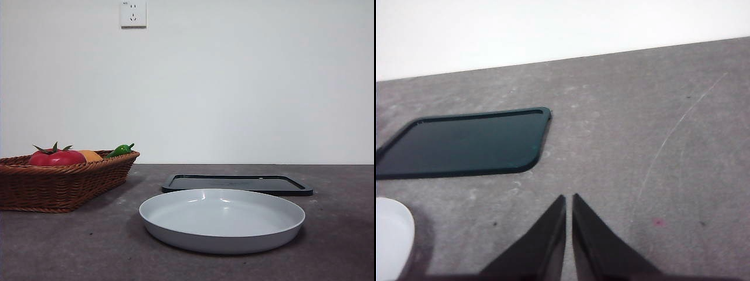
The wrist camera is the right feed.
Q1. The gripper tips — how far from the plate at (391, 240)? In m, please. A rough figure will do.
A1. 0.24 m

